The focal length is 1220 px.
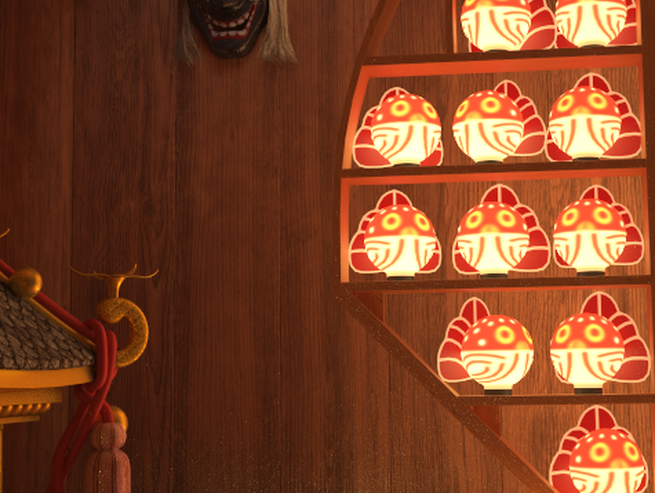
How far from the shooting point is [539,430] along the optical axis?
286cm

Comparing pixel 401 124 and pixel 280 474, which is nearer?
pixel 401 124

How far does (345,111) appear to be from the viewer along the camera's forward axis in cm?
238

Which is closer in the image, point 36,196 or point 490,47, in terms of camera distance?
point 490,47

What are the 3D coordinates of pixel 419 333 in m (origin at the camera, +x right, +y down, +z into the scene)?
(0.22, 0.21, 2.94)

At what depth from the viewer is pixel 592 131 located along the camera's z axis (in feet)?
7.50

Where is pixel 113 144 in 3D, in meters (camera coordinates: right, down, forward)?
(-0.54, -0.26, 3.12)

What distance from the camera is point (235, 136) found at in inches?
121

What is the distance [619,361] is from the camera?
226 centimetres

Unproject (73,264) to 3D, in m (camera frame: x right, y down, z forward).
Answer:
(-0.63, 0.04, 3.11)

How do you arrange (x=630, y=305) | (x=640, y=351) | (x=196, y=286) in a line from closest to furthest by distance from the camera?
(x=640, y=351) → (x=630, y=305) → (x=196, y=286)

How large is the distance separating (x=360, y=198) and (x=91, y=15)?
850 millimetres

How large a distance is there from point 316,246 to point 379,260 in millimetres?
665

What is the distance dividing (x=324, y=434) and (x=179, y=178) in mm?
731

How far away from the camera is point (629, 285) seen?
7.40 ft

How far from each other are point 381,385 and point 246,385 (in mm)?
332

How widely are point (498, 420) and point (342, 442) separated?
2.33 ft

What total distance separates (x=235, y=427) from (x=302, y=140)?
723 mm

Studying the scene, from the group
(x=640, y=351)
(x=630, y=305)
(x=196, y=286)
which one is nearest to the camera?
(x=640, y=351)

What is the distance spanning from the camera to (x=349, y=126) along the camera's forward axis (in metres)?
2.39

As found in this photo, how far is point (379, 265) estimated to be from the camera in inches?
93.1

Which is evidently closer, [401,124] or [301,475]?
[401,124]

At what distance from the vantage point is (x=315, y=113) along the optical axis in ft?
9.96
